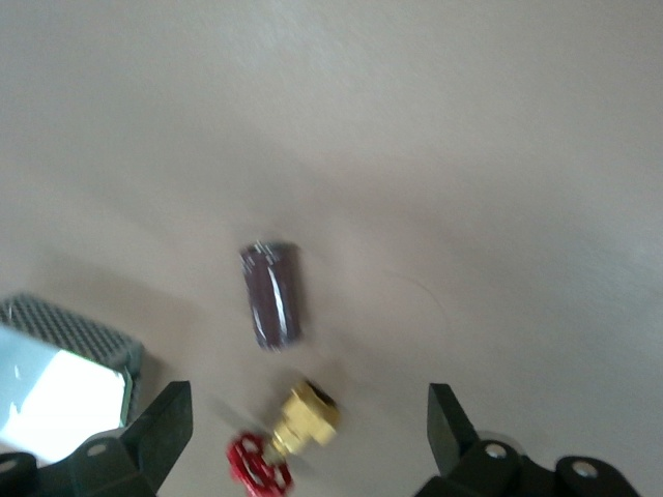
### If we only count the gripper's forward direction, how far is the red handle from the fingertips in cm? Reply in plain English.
Around 9.0 centimeters to go.

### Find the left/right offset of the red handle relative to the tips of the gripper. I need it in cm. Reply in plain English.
Should be 3.5 centimeters left.

